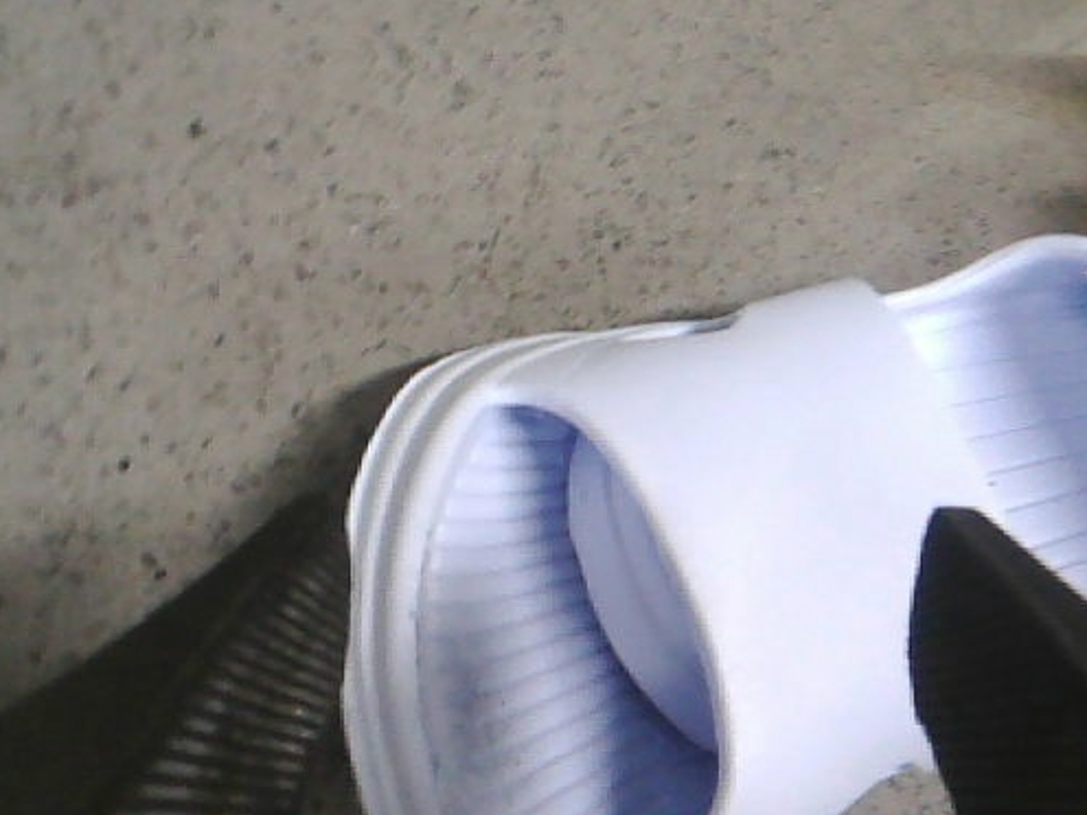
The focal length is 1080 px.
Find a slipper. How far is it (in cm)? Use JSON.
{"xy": [634, 542], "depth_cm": 17.6}
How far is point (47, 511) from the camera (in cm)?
16.1
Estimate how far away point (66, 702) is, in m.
0.07
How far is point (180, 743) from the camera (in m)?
0.07
